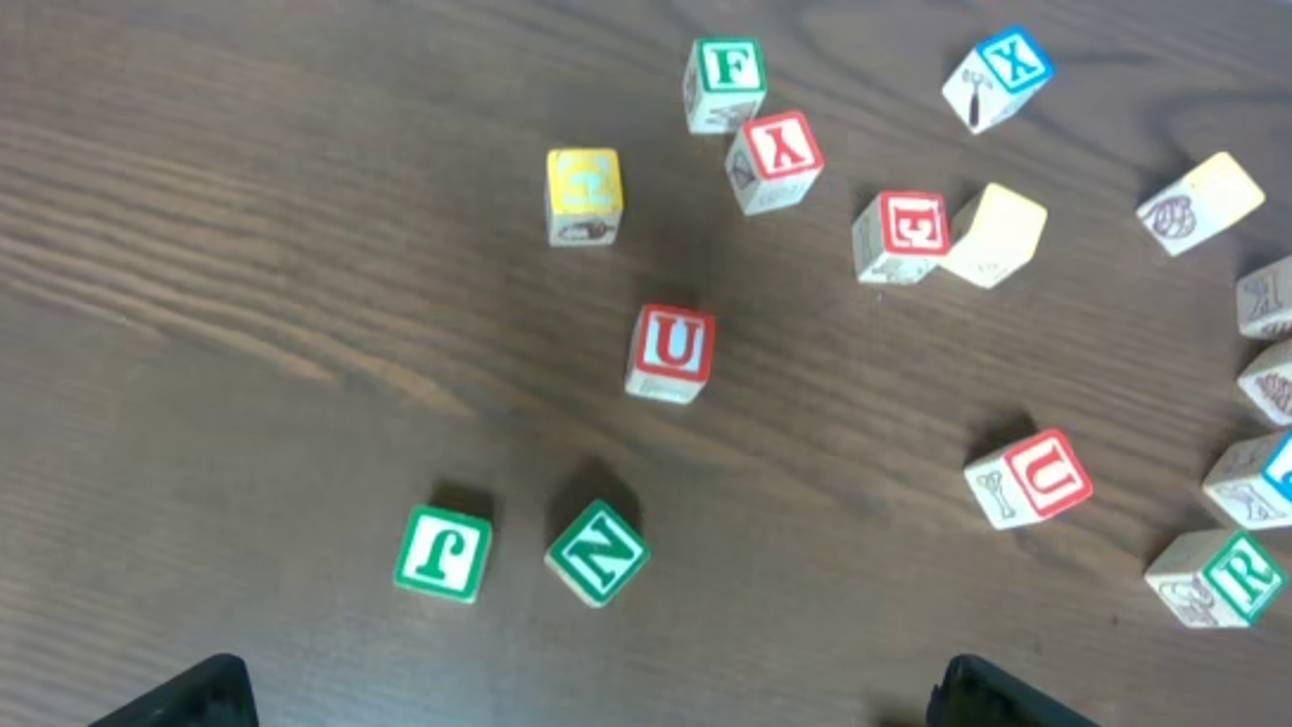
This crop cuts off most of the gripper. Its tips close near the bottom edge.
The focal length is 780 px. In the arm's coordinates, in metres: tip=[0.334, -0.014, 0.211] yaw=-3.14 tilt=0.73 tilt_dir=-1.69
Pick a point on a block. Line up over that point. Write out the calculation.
Block: at (1212, 198)
Going straight down, the gripper lands at: (521, 662)
Error right in the picture ≈ 0.310 m
Error up in the picture ≈ 0.208 m
Picture right, in the arm's axes = (cos(yaw), sin(yaw)) = (cos(-3.14), sin(-3.14)) = (-1.000, -0.002)
Picture up, in the arm's axes = (-sin(yaw), cos(yaw)) = (0.002, -1.000)
Move = error right × picture right + error up × picture up = 0.310 × (-1.000, -0.002) + 0.208 × (0.002, -1.000) = (-0.310, -0.209) m
Goal = tip + move = (0.334, -0.014) + (-0.310, -0.209) = (0.024, -0.223) m
Length of the move = √((-0.310)² + (-0.209)²) = 0.374 m
Lined up before the move (within 0.02 m)? 0.374 ≥ 0.02, so no
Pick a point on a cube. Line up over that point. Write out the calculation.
Cube: at (1001, 74)
Going straight down, the gripper lands at: (521, 662)
Error right in the picture ≈ 0.214 m
Error up in the picture ≈ 0.266 m
Picture right, in the arm's axes = (cos(yaw), sin(yaw)) = (cos(-3.14), sin(-3.14)) = (-1.000, -0.002)
Picture up, in the arm's axes = (-sin(yaw), cos(yaw)) = (0.002, -1.000)
Move = error right × picture right + error up × picture up = 0.214 × (-1.000, -0.002) + 0.266 × (0.002, -1.000) = (-0.213, -0.266) m
Goal = tip + move = (0.334, -0.014) + (-0.213, -0.266) = (0.121, -0.280) m
Length of the move = √((-0.213)² + (-0.266)²) = 0.341 m
Lined up before the move (within 0.02 m)? 0.341 ≥ 0.02, so no
